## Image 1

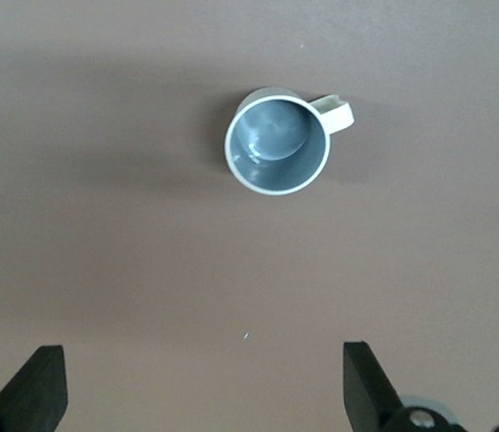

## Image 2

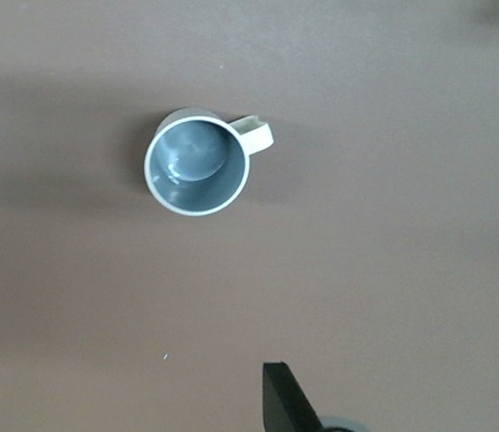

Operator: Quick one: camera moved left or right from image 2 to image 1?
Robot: left
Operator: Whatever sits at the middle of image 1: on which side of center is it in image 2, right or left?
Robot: left
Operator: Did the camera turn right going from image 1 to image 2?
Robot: yes
